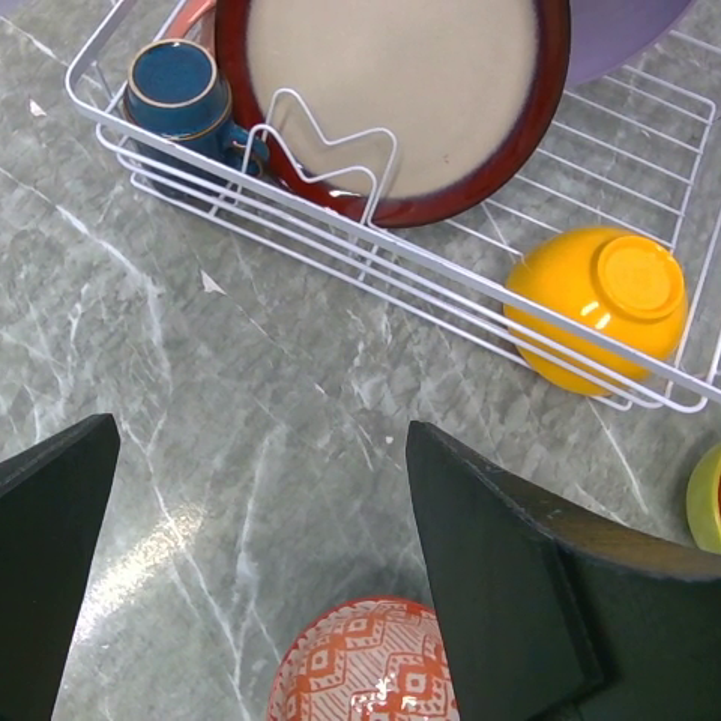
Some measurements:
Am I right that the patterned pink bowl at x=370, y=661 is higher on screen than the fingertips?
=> No
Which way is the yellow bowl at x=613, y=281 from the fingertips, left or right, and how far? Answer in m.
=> 0.194 meters to the right
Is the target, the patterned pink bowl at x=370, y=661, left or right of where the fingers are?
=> Right
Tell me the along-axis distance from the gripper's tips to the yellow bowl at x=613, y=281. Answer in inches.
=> Approx. 6.7 inches
